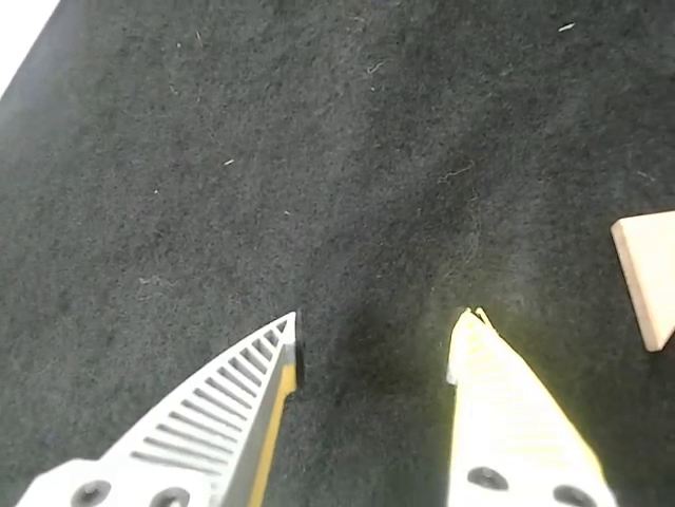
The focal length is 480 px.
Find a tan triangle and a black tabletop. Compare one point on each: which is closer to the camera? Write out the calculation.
Tan triangle: at (649, 275), depth ≈ 12.1 cm
Black tabletop: at (317, 127), depth ≈ 15.2 cm
Compare the depths: 12.1 < 15.2
Closer to the camera: tan triangle
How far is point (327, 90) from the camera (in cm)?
15.4
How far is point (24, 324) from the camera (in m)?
0.15
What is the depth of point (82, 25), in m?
0.17
